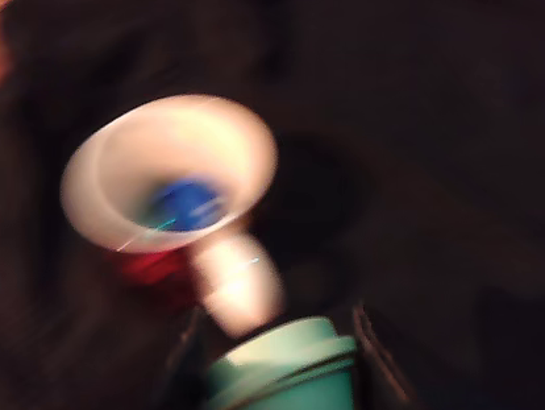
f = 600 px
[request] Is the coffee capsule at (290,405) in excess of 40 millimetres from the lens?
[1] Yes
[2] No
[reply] 1
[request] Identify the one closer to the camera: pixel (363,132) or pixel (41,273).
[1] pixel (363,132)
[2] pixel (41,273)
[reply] 2
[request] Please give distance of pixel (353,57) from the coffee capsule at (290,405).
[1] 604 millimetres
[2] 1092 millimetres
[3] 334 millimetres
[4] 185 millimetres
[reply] 3
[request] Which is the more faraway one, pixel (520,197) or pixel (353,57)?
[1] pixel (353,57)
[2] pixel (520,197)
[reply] 1
